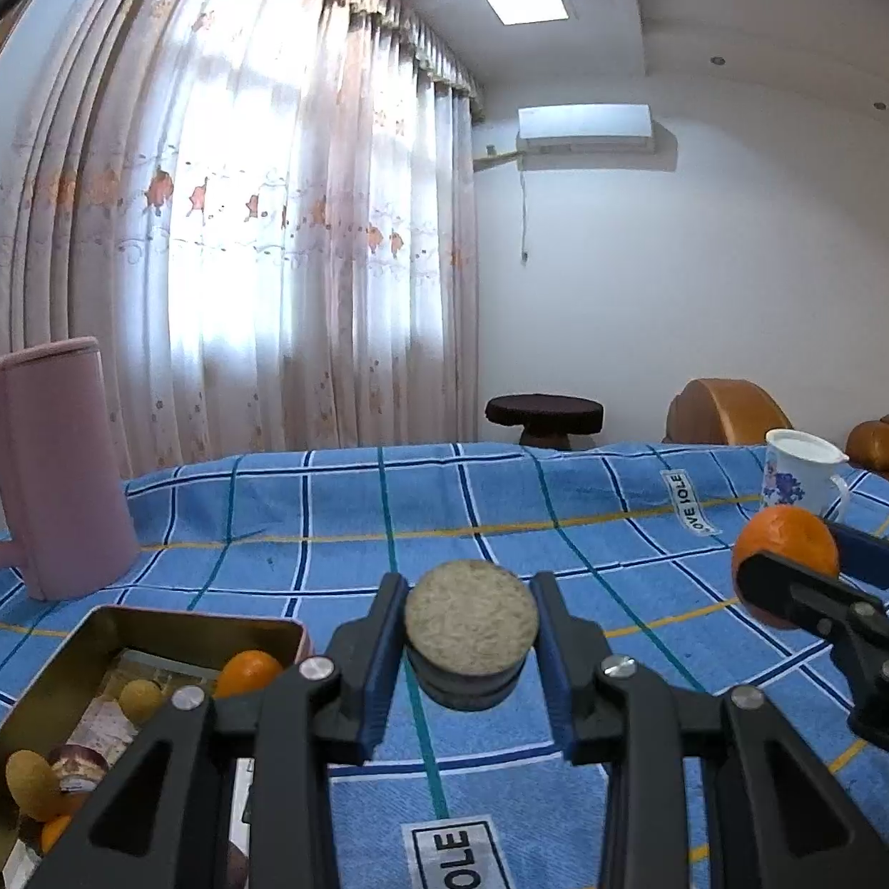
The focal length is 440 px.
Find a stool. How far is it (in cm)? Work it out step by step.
Location: (549, 417)
Edge pixels: (485, 413), (602, 427)
Apparent span = sqrt((602 - 485)^2 + (427 - 413)^2) = 118 px
True span: about 58.0 cm
Distance from the camera = focal length * true span / apparent span = 440 * 58.0 / 118 = 216.3 cm
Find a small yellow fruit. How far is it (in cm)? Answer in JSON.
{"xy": [141, 697], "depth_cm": 15.5}
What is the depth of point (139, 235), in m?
0.694
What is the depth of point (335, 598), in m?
0.296
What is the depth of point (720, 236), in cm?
191.8
